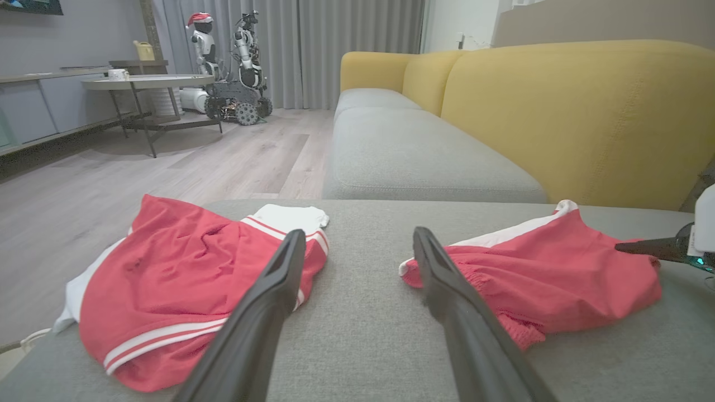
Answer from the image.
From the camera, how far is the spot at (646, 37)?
74.6 cm
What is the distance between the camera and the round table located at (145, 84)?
157.6 cm
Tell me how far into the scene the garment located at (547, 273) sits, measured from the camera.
23.1 cm
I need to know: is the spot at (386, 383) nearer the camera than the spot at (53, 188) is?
Yes
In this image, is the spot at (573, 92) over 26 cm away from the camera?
Yes
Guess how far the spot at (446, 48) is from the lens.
237.1 cm
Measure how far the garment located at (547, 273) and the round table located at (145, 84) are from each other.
212.4 cm
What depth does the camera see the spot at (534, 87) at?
78.9 cm
